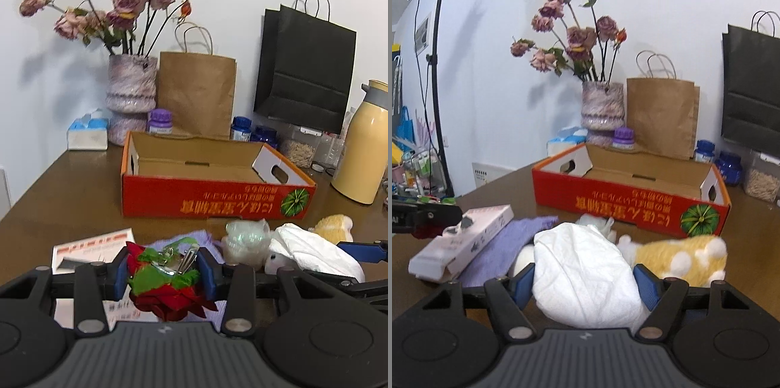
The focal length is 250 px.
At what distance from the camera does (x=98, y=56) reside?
606mm

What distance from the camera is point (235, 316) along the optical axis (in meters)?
0.066

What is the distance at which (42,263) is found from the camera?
0.818 feet

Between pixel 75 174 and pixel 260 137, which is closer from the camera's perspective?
pixel 75 174

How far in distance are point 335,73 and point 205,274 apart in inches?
27.70

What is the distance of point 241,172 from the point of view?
58.9cm

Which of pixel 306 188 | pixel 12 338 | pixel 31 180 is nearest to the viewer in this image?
pixel 12 338

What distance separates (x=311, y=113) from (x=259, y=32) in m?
0.275

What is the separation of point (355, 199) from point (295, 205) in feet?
0.917

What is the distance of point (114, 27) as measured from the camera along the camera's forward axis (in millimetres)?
460

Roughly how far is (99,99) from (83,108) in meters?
0.057

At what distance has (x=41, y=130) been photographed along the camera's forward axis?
68.8 cm

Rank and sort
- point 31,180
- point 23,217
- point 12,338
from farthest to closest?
point 31,180 → point 23,217 → point 12,338

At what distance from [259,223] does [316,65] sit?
0.532m

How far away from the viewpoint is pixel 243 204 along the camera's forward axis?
38.7 cm

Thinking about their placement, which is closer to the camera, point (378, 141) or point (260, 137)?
point (378, 141)

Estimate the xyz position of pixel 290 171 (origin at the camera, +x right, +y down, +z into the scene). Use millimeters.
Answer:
(195, -44, 481)

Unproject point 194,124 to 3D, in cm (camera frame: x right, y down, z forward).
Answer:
(0.4, -18.5, 64.9)

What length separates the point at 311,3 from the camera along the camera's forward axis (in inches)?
21.76

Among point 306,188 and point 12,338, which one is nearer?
point 12,338

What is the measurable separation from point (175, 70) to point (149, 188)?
0.403 m

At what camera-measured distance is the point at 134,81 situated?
540 millimetres

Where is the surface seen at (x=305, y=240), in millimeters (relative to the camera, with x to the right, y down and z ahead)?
(103, 42, 212)
